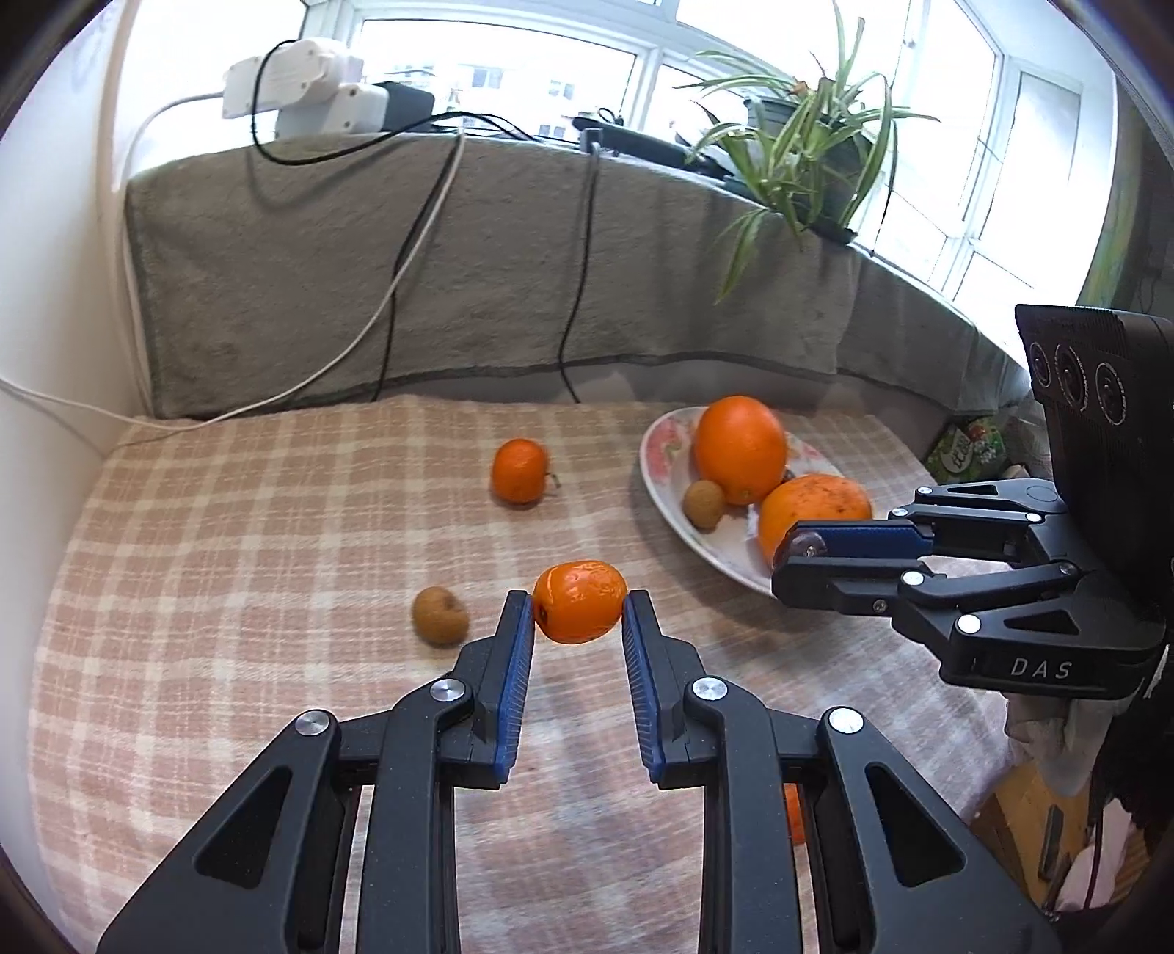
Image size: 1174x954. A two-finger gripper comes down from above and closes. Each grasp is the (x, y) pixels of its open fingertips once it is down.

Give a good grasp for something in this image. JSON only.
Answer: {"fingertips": [[390, 623], [491, 617]]}

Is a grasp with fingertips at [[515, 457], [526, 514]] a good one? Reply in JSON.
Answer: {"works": true}

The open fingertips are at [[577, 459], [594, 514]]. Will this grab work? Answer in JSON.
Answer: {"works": false, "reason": "misses"}

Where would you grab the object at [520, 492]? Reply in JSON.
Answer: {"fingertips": [[474, 478], [561, 491]]}

